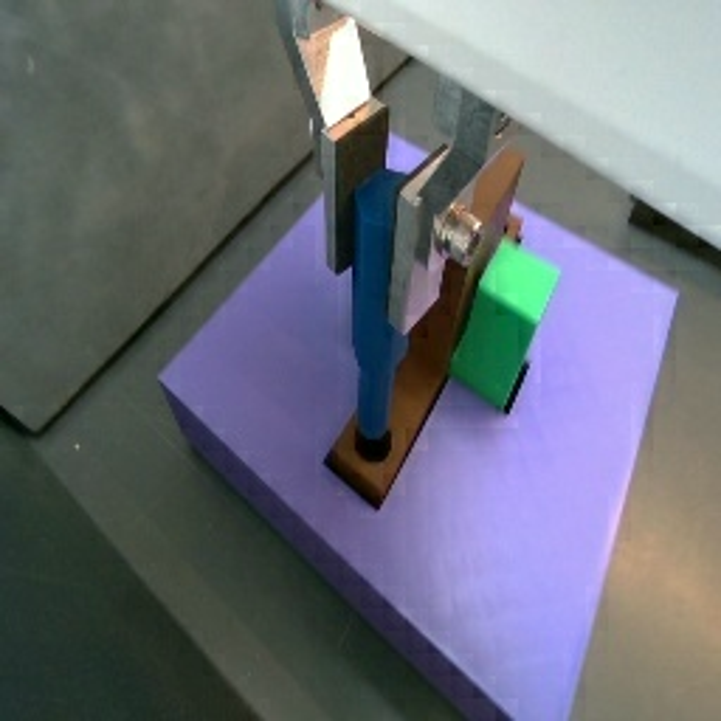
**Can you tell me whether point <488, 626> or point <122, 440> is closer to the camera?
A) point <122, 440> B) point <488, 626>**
B)

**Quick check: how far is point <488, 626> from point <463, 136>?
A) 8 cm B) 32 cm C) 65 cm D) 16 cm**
D)

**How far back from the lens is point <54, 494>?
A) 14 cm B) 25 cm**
B)

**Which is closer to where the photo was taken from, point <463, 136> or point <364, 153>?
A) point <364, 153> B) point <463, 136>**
B)

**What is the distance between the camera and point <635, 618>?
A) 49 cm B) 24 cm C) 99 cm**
B)

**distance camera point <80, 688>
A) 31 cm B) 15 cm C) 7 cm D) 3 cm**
B)

